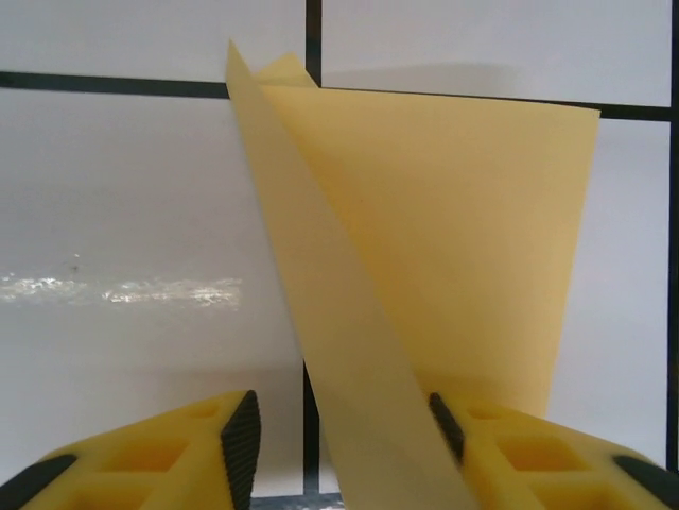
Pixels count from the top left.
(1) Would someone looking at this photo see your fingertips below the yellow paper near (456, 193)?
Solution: Yes.
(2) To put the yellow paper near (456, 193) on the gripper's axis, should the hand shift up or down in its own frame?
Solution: It's up.
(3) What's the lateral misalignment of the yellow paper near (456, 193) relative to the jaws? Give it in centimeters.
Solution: Around 2.8 centimeters right.
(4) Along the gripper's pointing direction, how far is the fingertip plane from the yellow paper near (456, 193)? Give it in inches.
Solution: Roughly 1.3 inches ahead of the tips.
